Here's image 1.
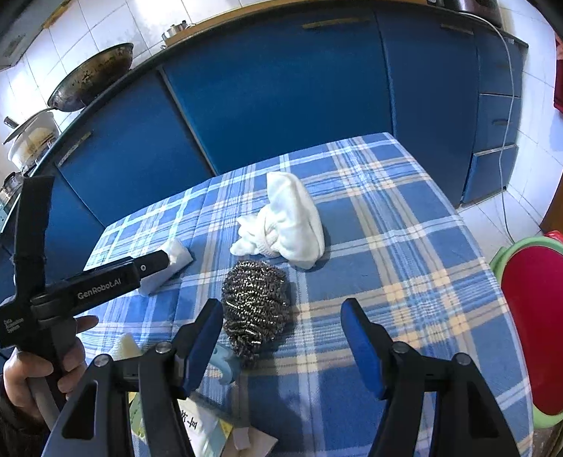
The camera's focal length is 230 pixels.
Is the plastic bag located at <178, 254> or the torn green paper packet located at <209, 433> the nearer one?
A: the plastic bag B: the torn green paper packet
B
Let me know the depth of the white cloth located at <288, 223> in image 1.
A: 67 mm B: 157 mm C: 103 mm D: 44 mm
B
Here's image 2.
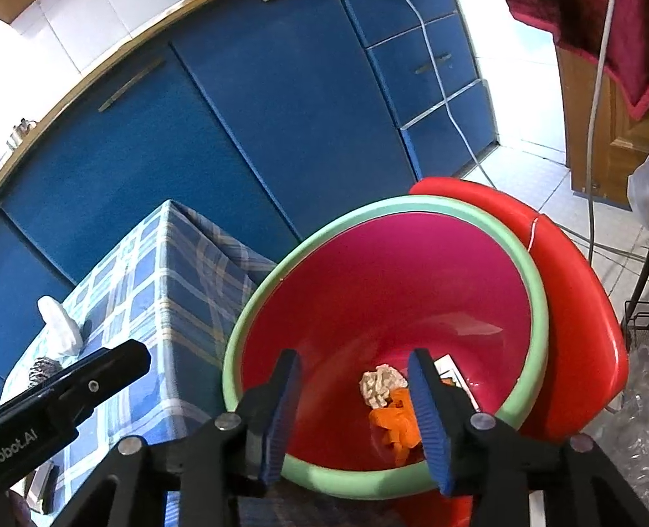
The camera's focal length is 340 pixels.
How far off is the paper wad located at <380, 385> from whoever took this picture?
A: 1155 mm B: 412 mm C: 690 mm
B
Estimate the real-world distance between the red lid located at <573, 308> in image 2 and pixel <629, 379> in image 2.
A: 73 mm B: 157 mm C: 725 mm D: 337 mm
D
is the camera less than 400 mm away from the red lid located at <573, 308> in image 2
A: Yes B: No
A
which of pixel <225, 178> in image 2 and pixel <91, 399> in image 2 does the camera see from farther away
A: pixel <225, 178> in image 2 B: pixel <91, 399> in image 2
A
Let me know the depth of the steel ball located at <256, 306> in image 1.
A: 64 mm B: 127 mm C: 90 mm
B
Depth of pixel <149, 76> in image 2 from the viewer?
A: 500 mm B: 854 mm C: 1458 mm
A
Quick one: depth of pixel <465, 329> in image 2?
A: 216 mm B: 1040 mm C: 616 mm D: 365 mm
D
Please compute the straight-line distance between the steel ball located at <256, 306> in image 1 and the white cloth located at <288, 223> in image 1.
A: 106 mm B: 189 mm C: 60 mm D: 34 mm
C
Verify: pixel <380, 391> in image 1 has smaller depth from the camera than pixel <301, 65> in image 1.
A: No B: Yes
B
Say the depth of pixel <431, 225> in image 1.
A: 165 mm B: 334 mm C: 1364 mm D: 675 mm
A
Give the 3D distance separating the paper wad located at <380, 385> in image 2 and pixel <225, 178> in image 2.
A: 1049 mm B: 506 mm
B
